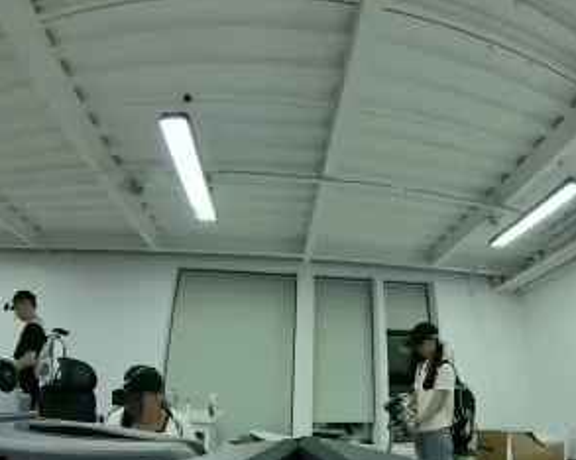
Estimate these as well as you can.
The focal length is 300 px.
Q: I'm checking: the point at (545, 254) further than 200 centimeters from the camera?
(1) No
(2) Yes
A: 2
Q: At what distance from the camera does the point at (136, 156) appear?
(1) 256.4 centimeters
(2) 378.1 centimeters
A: 1
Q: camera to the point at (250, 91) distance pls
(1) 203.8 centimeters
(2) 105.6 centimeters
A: 1
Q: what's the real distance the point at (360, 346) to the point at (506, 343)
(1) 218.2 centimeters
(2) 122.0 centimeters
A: 1
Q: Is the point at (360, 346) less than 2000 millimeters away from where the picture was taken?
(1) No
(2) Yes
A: 1
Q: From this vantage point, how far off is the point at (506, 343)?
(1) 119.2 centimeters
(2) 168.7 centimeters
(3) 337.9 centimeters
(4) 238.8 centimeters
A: 3
